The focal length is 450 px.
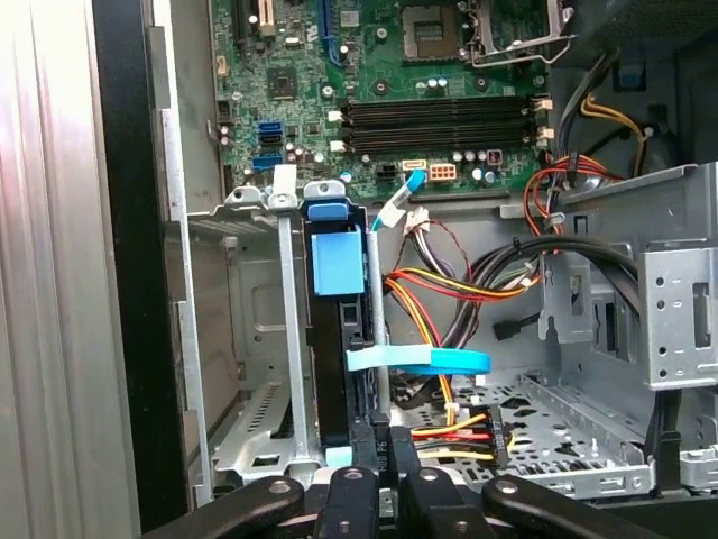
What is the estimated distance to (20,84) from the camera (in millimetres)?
333

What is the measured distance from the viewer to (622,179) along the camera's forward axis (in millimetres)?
296

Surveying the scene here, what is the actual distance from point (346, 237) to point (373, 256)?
0.69 inches

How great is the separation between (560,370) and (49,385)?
15.86 inches

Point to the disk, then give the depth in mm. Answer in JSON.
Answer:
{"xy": [336, 359], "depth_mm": 196}

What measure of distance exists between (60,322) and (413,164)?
0.298 metres

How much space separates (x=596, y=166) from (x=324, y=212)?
0.690 feet

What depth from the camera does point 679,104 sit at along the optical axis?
342 millimetres

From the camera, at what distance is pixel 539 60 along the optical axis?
1.063ft

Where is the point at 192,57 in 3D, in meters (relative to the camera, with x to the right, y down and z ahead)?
(-0.106, -0.138, 0.280)

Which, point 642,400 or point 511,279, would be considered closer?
point 642,400

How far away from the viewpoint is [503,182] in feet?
1.093

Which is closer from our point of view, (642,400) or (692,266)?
(692,266)

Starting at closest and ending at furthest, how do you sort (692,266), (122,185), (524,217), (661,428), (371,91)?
(122,185), (692,266), (661,428), (371,91), (524,217)

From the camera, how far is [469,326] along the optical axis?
0.933 ft

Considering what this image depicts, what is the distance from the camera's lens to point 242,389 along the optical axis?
342 millimetres

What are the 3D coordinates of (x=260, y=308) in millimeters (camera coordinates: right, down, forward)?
(-76, 25, 343)

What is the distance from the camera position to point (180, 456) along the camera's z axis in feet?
0.568

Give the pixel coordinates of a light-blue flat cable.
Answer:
(422, 359)
